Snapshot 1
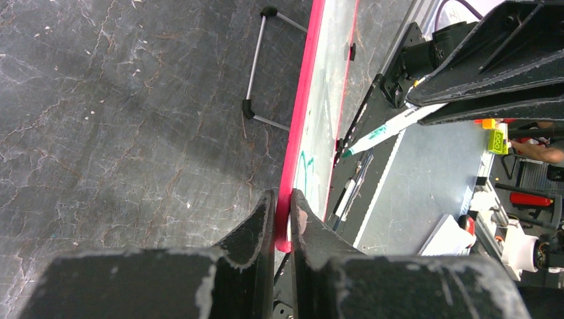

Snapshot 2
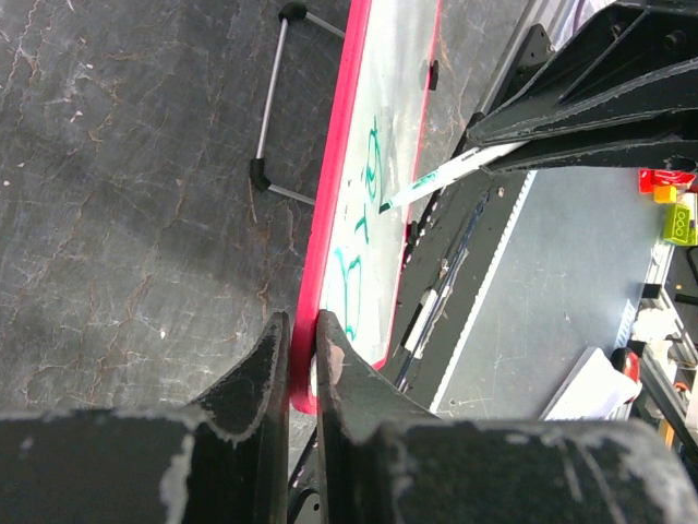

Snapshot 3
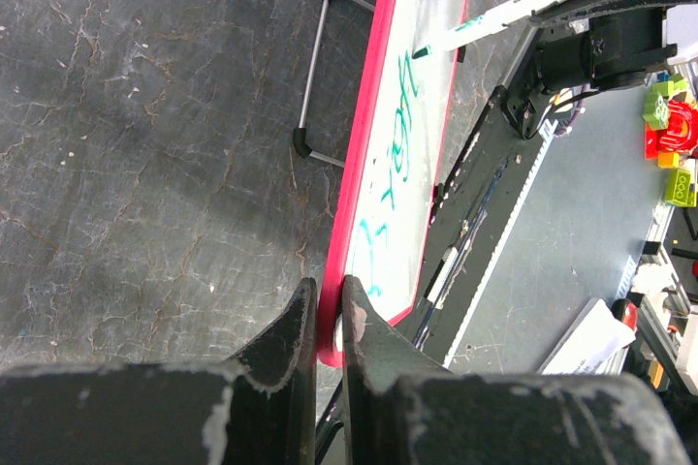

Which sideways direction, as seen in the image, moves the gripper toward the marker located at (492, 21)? right
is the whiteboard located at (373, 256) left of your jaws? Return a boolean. False
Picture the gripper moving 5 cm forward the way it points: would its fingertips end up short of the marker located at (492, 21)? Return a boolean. True
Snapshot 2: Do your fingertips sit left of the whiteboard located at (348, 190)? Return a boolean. True
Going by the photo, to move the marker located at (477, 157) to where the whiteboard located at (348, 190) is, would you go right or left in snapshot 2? left
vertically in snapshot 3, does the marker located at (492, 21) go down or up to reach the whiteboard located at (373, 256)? down
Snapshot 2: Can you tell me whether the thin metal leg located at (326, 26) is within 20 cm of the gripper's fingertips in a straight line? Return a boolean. False
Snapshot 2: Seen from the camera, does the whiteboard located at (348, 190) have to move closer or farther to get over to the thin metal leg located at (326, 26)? farther
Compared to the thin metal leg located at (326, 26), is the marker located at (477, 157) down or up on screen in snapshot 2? down
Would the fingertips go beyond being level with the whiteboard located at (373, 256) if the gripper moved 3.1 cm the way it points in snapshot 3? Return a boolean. True
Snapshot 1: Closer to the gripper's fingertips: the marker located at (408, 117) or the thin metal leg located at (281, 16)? marker
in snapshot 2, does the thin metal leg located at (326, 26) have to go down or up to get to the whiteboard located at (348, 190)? down
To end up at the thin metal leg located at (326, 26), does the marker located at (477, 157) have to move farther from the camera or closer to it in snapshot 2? farther
